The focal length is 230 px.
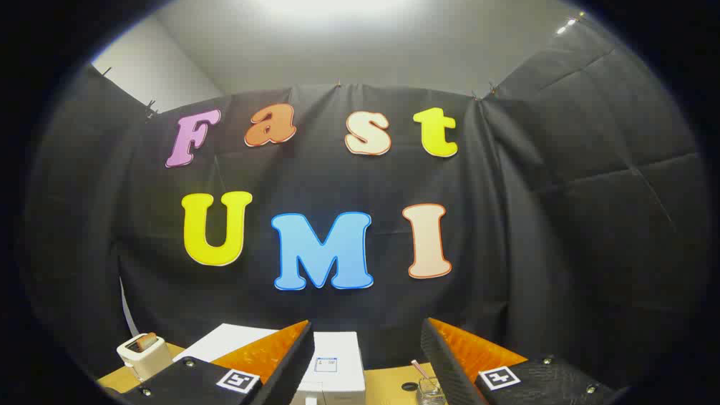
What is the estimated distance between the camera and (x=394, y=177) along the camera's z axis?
0.874 meters

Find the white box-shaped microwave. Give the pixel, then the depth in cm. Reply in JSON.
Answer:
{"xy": [333, 393], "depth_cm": 26.5}

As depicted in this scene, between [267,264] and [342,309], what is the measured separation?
1.052 feet

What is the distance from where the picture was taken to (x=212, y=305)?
0.686m

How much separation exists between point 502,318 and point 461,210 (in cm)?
51.5

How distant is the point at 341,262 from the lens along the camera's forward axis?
2.530ft

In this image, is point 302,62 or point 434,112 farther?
point 302,62

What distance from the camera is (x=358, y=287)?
753 mm

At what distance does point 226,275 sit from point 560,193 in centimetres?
121.9

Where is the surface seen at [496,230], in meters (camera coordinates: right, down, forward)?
(0.514, 0.105, 0.773)

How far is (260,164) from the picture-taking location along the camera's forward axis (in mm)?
850

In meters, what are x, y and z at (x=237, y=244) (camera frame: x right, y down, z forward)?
(-0.450, 0.162, 0.761)

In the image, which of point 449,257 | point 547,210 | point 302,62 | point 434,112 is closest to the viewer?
point 547,210

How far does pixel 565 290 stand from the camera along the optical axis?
0.488 metres

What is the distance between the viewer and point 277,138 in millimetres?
889

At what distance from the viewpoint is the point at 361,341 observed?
27.43 inches

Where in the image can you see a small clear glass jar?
(430, 393)

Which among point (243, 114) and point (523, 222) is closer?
point (523, 222)

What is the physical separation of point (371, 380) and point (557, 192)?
3.138 ft

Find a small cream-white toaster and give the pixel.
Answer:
(144, 355)
